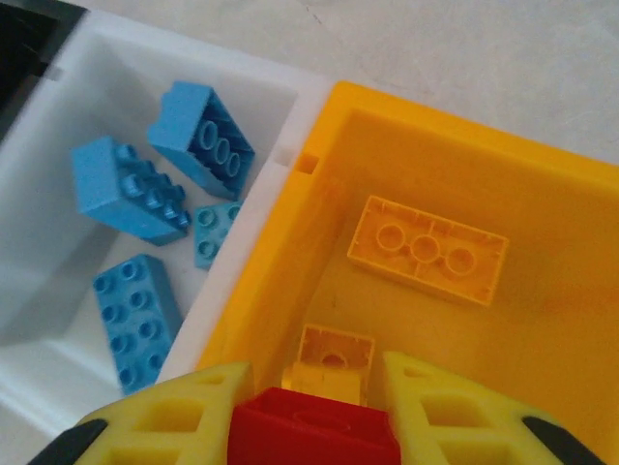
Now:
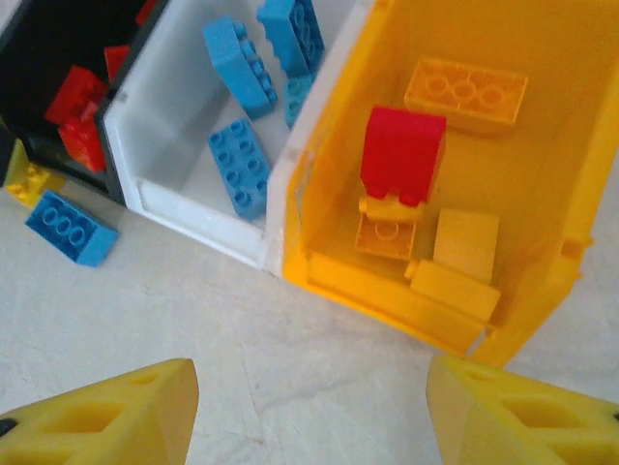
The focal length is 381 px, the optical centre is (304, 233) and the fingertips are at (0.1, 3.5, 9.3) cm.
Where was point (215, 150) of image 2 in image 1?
[101, 298]
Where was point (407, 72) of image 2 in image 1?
[354, 208]
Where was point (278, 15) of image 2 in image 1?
[173, 148]
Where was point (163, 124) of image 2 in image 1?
[23, 273]
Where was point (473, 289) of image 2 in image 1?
out of view
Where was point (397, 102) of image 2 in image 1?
[339, 247]
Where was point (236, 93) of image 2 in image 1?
[126, 228]
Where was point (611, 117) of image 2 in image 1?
out of view
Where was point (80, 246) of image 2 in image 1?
out of view
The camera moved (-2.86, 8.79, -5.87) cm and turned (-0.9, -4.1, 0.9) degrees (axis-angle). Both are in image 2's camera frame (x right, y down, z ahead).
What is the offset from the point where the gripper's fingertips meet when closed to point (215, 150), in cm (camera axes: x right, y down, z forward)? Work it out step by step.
Same point in image 1: (101, 298)
Lens distortion: small
With the camera's turn undone = (101, 298) rotated by (0.9, 4.1, -0.9) degrees = (136, 293)
Disparity in y = 293 - 150 = 143 px
Pixels from centre = 293 - 233 = 60 px
Depth = (focal length * move down - pixels from centre * move ahead) / disparity = (381 * 8.79 - 60 * (-5.87)) / 143 = (3348.99 - (-352.2)) / 143 = 3701.19 / 143 = 25.9 cm
Right of the camera = (x - centre x) * depth / focal length = (215 - 304) * 25.9 / 381 = -6.1 cm
Down from the camera = (y - centre y) * depth / focal length = (150 - 233) * 25.9 / 381 = -5.6 cm
Offset = (right, down, depth) - fingertips = (-6.1, -5.6, 25.9) - (0.1, 3.5, 9.3) = (-6.2, -9.1, 16.6) cm
If I closed now, would that point be between the fingertips? no
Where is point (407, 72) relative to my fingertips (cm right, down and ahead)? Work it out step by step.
Same point in image 1: (354, 208)
Lens distortion: small
With the camera's turn undone = (354, 208) rotated by (0.9, 4.1, -0.9) degrees = (382, 201)
Disparity in y = 201 - 72 = 129 px
Pixels from centre = 201 - 233 = -32 px
Depth = (focal length * move down - pixels from centre * move ahead) / disparity = (381 * 8.79 - (-32) * (-5.87)) / 129 = (3348.99 - 187.84) / 129 = 3161.15 / 129 = 24.5 cm
Right of the camera ≈ 6.7 cm
Down from the camera ≈ -10.5 cm
Offset = (right, down, depth) - fingertips = (6.7, -10.5, 24.5) - (0.1, 3.5, 9.3) = (6.6, -14.0, 15.2) cm
If I closed now, would that point be between the fingertips? no
